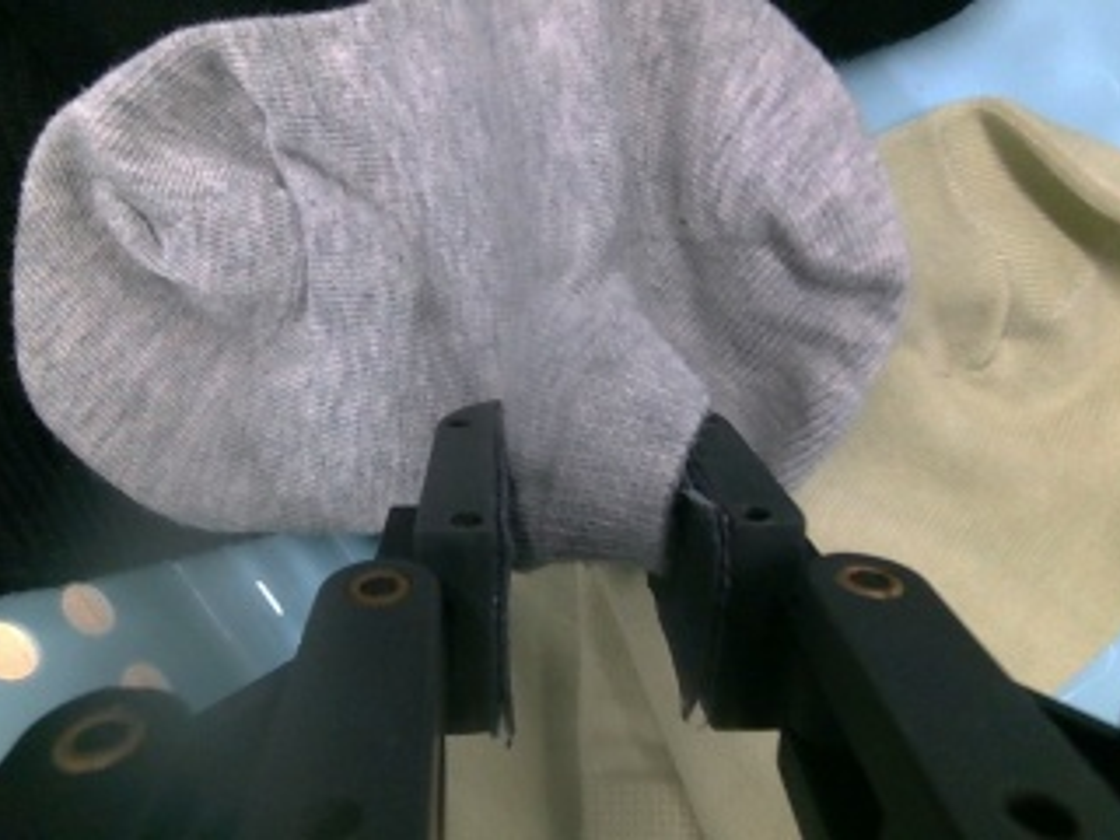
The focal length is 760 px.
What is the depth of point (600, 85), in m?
0.09
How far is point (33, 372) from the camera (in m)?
0.11
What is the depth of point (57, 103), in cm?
11.9
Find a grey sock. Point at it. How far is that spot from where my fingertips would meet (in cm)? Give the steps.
Where the fingertips would meet: at (569, 463), depth ~ 11.2 cm
Grey sock: at (393, 211), depth ~ 9.5 cm
Ahead = object depth - fingertip depth = 9.5 - 11.2 = -1.7 cm
Right of the fingertips ~ -2.3 cm
Down from the fingertips ~ -3.3 cm
Total distance = sqrt(ahead**2 + right**2 + down**2) = sqrt((-1.7)**2 + (-2.3)**2 + (-3.3)**2) = 4.4 cm
